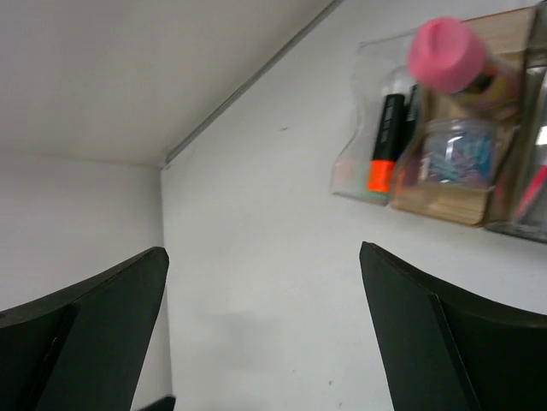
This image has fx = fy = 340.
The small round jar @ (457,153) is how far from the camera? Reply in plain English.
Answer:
It's about 276 millimetres away.
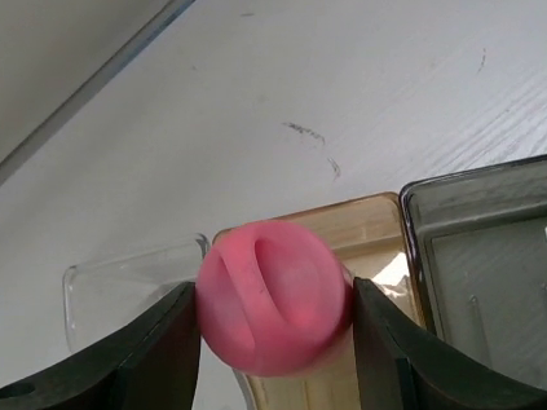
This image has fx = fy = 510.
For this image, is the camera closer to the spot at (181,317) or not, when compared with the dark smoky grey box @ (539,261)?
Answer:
yes
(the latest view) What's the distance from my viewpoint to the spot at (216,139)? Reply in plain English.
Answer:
The camera is 302 millimetres from the spot at (216,139).
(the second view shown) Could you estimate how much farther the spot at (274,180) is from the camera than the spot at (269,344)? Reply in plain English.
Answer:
153 millimetres, approximately.
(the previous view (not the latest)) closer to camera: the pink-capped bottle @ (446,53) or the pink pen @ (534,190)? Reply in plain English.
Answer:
Closer: the pink-capped bottle
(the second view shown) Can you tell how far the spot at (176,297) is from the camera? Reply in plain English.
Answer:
130 millimetres from the camera.
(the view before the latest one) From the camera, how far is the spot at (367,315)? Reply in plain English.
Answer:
Estimated at 395 millimetres.
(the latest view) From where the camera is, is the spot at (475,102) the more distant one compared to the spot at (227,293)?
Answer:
yes
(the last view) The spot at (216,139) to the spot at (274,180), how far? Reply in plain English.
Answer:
Estimated: 47 millimetres.
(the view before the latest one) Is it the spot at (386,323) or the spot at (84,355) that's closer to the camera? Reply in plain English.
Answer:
The spot at (84,355).
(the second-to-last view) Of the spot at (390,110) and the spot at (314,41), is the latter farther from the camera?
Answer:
yes
